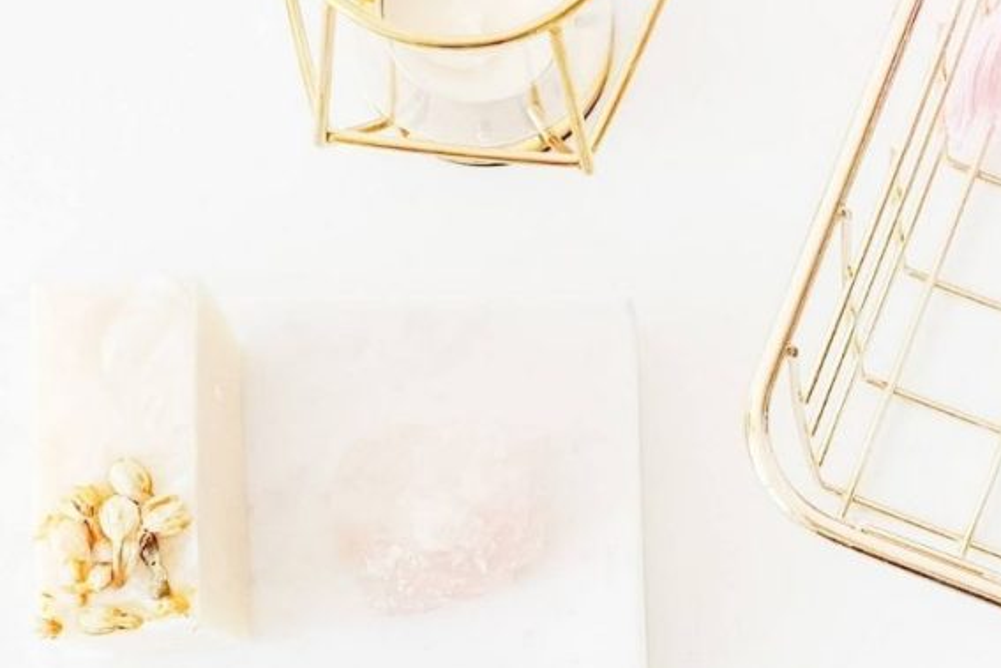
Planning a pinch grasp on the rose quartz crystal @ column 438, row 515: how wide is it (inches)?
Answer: 1.8 in
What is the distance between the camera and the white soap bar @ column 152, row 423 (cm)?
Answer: 51.9 cm
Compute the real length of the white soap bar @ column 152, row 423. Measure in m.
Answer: 0.073 m
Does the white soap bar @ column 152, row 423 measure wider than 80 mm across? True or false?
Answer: false
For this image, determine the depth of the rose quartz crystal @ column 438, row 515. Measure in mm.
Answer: 551 mm
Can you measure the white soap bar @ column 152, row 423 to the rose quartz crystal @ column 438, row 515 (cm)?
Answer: 6.7 cm
